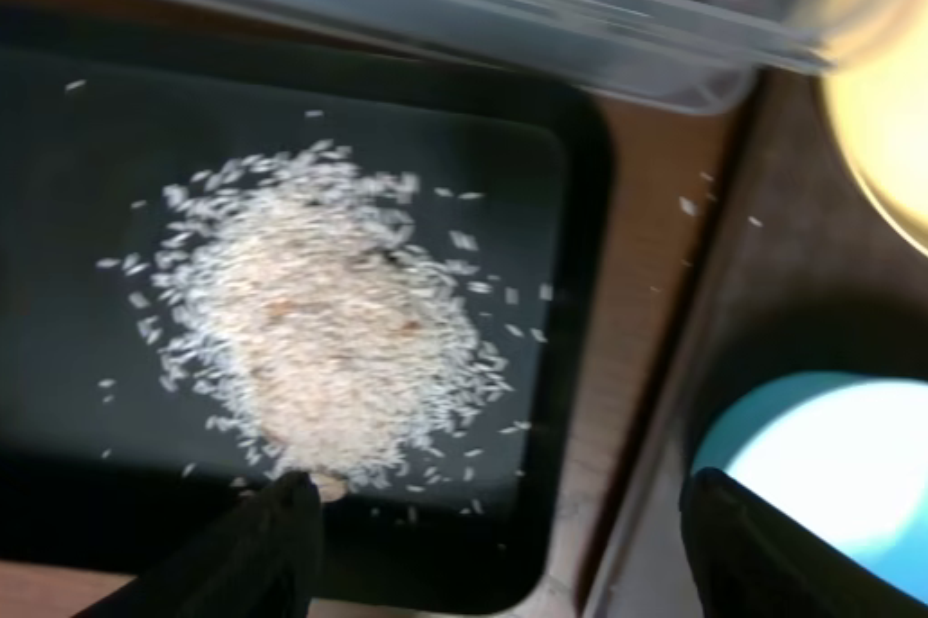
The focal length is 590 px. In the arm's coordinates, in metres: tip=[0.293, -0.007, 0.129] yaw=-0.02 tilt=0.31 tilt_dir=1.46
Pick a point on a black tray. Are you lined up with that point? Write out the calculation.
Black tray: pixel (42, 155)
Going straight down, the gripper lands at: (484, 328)
Error right in the picture ≈ -0.166 m
Error up in the picture ≈ 0.065 m
Picture right, in the arm's axes = (cos(yaw), sin(yaw)) = (cos(-0.02), sin(-0.02)) = (1.000, -0.020)
Picture up, in the arm's axes = (-sin(yaw), cos(yaw)) = (0.020, 1.000)
Move = error right × picture right + error up × picture up = -0.166 × (1.000, -0.020) + 0.065 × (0.020, 1.000) = (-0.165, 0.068) m
New position = tip + move = (0.293, -0.007) + (-0.165, 0.068) = (0.128, 0.061) m
Distance to move = √((-0.165)² + 0.068²) = 0.178 m
Lined up (within 0.02 m)? 0.178 ≥ 0.02, so no
